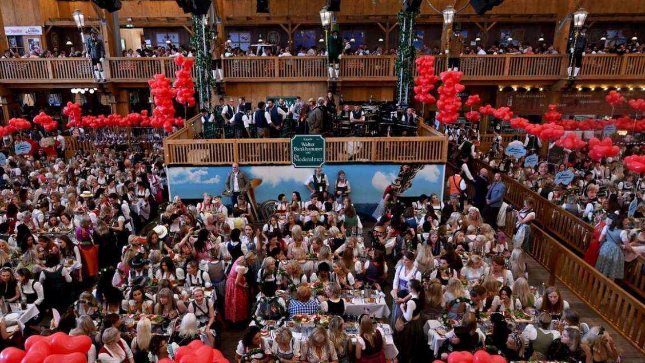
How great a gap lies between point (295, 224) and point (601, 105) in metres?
18.6

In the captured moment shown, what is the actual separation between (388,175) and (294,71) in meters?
7.30

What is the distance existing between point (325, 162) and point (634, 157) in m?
7.13

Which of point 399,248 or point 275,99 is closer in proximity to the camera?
point 399,248

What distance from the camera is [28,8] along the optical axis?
19.8m

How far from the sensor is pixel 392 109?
1537 cm

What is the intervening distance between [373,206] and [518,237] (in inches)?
186

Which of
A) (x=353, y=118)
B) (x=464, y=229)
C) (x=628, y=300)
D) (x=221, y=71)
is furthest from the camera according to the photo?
(x=221, y=71)

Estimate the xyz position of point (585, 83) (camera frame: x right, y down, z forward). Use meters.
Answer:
(10.45, -3.92, 19.07)

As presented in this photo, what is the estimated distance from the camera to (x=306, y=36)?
73.9 ft

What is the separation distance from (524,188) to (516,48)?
9.68 meters

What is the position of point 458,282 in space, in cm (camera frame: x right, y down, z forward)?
(189, 142, 661)

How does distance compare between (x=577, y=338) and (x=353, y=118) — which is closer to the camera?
(x=577, y=338)

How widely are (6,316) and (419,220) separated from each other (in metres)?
7.83

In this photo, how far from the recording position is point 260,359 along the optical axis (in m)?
5.17

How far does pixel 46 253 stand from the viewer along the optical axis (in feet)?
23.5

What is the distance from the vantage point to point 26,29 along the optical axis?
19889mm

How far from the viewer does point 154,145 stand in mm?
18393

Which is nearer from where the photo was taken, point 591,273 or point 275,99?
point 591,273

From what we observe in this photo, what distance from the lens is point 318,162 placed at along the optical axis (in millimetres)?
12312

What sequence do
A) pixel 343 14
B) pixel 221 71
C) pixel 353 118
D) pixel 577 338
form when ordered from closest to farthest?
pixel 577 338 < pixel 353 118 < pixel 221 71 < pixel 343 14

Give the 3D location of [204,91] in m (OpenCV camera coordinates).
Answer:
(-3.69, -2.79, 14.03)

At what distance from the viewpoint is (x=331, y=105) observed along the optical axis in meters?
15.2
